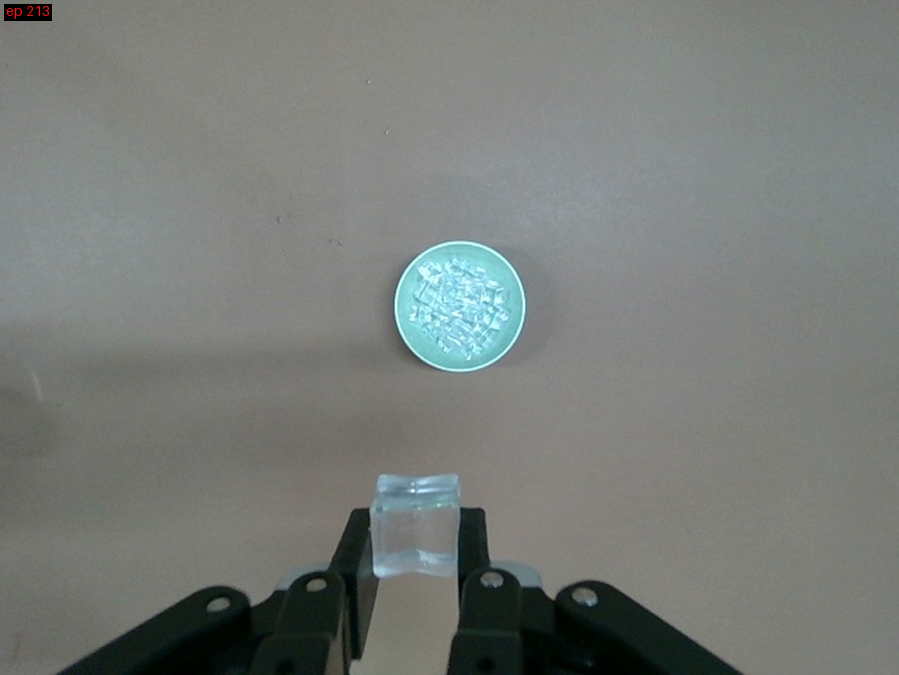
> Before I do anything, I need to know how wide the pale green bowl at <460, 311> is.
About 13.7 cm.
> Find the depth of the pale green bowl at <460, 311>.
About 58.6 cm.
